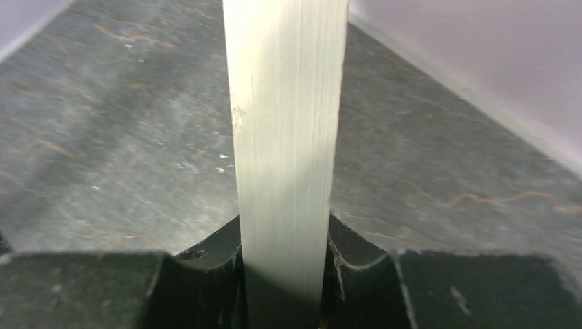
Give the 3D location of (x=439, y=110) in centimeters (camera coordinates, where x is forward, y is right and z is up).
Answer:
(50.2, 25.5, 9.5)

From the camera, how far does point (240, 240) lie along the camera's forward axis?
0.085 metres

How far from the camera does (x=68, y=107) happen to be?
55.8 centimetres

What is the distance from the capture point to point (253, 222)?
0.247 ft

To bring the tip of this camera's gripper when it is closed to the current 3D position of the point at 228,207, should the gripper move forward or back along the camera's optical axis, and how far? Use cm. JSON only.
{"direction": "forward", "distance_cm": 33.1}

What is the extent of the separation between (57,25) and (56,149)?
284 millimetres

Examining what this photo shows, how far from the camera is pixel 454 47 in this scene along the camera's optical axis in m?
0.474

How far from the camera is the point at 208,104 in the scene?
0.537m

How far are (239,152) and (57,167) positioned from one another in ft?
1.999

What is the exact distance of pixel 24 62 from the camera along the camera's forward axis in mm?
595

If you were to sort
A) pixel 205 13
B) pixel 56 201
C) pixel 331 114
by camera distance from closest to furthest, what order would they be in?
1. pixel 331 114
2. pixel 56 201
3. pixel 205 13

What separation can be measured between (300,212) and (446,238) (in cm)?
44.9

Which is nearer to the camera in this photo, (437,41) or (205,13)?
(437,41)

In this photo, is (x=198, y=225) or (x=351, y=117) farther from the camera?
(x=351, y=117)

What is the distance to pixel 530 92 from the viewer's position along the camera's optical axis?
43.4cm

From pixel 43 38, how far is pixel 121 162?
347 mm

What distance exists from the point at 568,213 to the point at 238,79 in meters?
0.580

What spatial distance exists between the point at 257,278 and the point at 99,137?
0.571m

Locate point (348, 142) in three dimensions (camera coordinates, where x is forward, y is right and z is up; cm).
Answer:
(49.8, 9.8, 3.8)

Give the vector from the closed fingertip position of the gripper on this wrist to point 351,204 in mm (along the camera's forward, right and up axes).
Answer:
(319, 99, -45)

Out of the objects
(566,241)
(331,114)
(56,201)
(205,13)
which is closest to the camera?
(331,114)

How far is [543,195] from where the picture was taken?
0.451 meters

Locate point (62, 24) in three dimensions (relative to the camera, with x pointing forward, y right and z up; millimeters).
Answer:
(616, -476, 296)

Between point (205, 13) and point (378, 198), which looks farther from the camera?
point (205, 13)

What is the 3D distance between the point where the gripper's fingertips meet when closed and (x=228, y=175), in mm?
361

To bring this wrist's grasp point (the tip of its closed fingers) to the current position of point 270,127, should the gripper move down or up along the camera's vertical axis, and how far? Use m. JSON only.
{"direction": "up", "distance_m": 0.025}

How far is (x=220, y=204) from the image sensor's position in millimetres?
483
